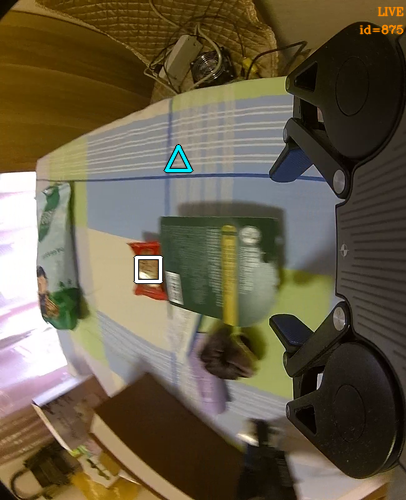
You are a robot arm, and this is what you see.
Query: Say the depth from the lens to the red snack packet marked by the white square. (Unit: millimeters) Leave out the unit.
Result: 248
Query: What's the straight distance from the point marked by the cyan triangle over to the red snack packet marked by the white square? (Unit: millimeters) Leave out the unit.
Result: 122
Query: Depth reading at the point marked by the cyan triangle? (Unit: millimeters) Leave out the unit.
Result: 228
